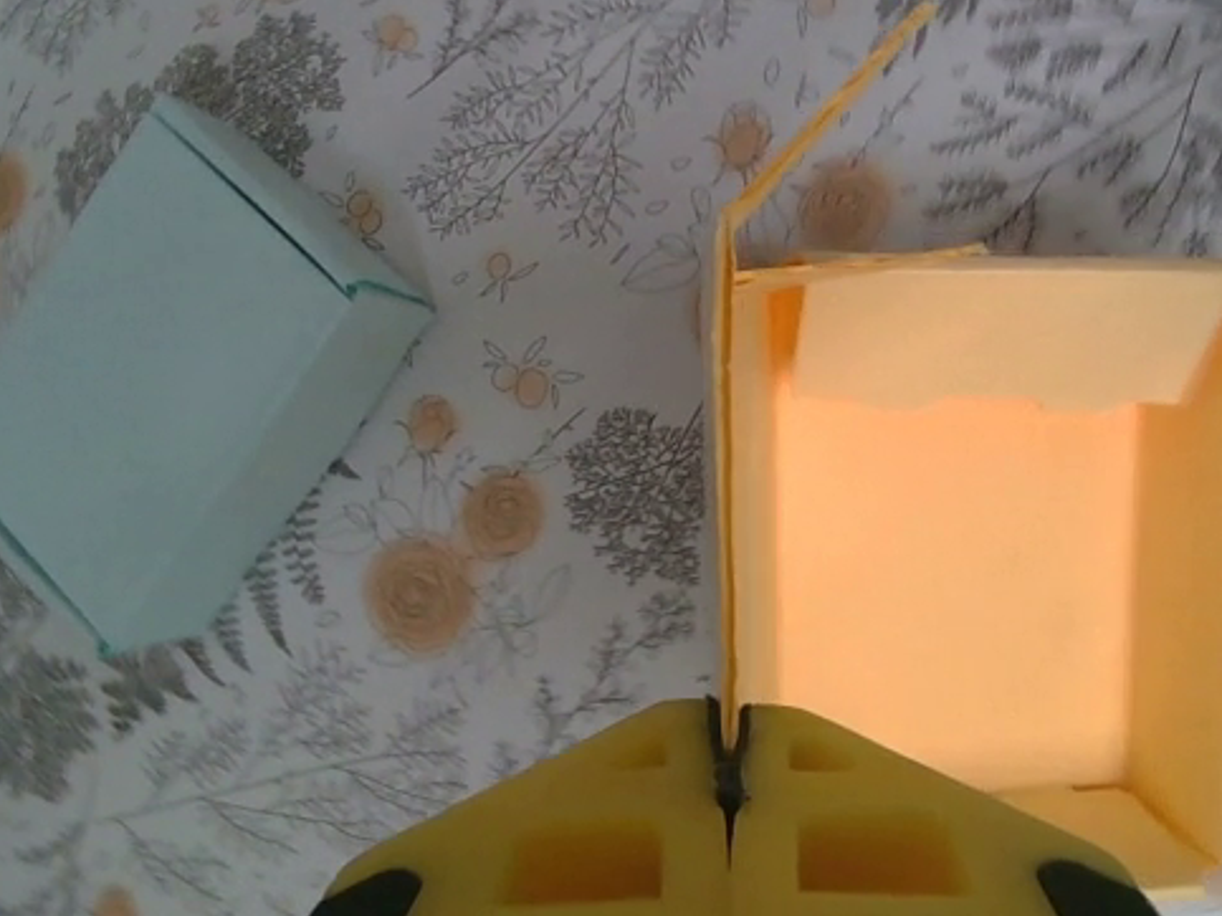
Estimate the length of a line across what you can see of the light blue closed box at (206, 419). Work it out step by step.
Real size ≈ 11.0 cm
Opposite edges: (33, 289), (304, 493)
Apparent size = √((304 − 33)² + (493 − 289)²) = 339 px
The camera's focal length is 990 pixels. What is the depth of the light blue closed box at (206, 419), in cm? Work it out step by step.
Depth = focal length × real size ÷ apparent size = 990 × 11.0 ÷ 339 = 32.1 cm
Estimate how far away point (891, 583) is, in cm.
26.6
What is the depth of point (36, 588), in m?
0.320
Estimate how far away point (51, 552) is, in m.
0.319
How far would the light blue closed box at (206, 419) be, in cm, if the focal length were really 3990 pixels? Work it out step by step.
Depth = focal length × real size ÷ apparent size = 3990 × 11.0 ÷ 339 = 129.5 cm
